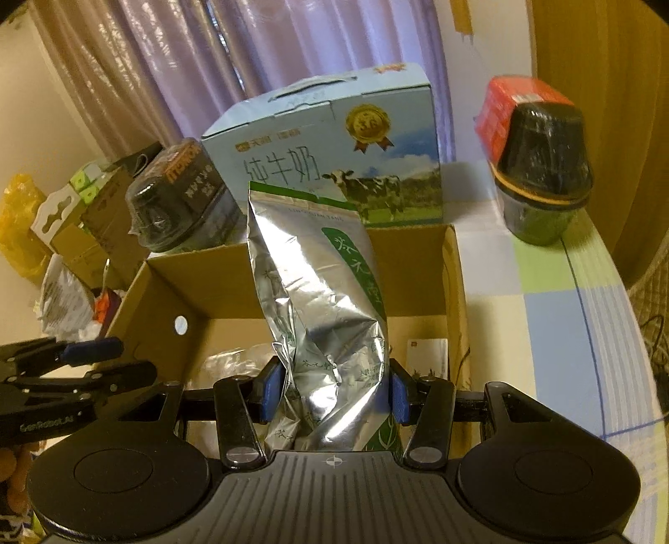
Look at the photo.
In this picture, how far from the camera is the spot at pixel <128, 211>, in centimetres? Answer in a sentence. Looking through the camera, the spot at pixel <128, 211> is about 106.4 centimetres away.
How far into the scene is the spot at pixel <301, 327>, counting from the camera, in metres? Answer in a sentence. The distance between the lens and the spot at pixel <301, 327> is 0.108 metres.
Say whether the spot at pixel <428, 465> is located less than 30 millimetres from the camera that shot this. nope
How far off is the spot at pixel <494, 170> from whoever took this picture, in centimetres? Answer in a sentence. The spot at pixel <494, 170> appears at a camera distance of 31.6 centimetres.
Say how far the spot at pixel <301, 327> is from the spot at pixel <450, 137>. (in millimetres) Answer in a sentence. Going straight from the spot at pixel <301, 327> to the spot at pixel <450, 137> covers 1310 millimetres.
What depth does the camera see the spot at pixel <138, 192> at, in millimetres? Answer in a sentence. From where the picture was taken, the spot at pixel <138, 192> is about 365 millimetres away.
